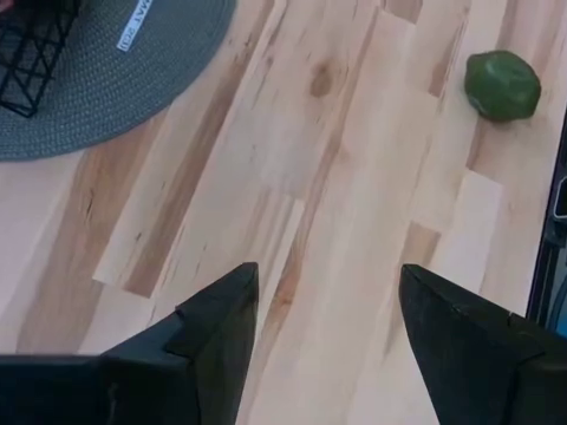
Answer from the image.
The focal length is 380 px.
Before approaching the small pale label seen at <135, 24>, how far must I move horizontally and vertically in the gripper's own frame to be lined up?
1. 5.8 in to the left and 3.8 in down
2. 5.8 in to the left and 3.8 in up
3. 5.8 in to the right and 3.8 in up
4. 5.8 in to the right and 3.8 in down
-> 2
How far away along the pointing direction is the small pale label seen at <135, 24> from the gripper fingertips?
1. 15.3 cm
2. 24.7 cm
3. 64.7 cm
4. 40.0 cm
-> 2
